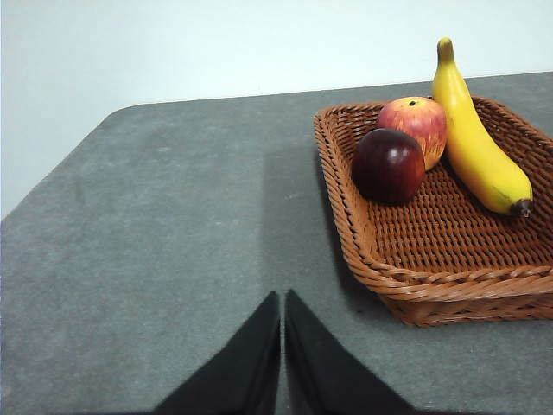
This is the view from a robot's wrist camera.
From where the camera is, is pixel [192, 179] the more distant one compared to pixel [62, 280]?
Yep.
Could you estimate how far pixel [346, 54] is from the camera? (in mm)
671 millimetres.
Seen from the camera, which is farther off, pixel [189, 43] or pixel [34, 366]?
Pixel [189, 43].
Pixel [34, 366] to pixel [511, 188], how far? (in mm)
355 millimetres.
